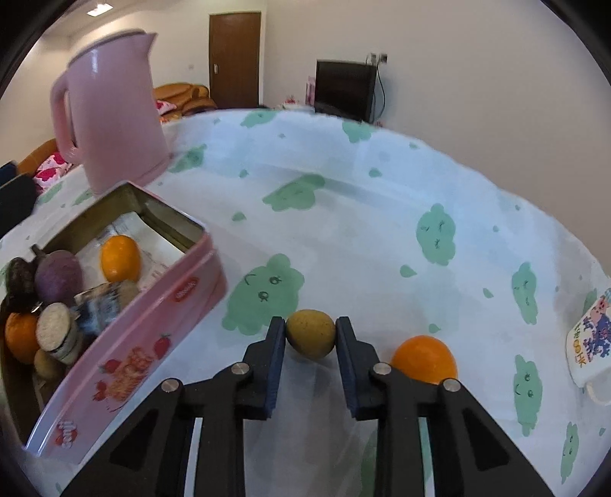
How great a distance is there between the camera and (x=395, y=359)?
0.111 metres

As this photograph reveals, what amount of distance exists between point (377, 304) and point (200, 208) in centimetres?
18.5

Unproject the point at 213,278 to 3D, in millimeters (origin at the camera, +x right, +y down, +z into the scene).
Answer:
(-56, 9, 131)

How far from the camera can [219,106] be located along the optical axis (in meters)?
3.169

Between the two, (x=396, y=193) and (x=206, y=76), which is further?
(x=206, y=76)

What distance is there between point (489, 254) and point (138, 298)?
279 mm

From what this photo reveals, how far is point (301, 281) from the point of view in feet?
0.527

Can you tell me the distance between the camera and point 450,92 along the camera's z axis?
825mm

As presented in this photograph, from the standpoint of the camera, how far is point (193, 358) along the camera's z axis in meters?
0.118

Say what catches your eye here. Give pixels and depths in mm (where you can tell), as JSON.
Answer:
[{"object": "loose orange", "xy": [423, 357], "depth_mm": 99}, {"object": "purple round fruit", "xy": [58, 275]}, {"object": "tablecloth", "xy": [381, 237], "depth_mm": 196}, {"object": "smooth pink kettle", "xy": [111, 114]}, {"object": "pink tin", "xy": [152, 333], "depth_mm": 98}, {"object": "printed mug", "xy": [591, 344]}]

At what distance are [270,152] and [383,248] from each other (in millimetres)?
173

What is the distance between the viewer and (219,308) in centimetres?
14.2

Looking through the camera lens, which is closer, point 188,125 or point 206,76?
point 188,125

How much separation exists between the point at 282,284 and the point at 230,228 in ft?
0.247

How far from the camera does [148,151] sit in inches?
9.14

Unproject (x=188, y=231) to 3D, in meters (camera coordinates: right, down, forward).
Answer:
(-0.080, -0.021, 0.140)

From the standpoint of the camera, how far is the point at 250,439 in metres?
0.091
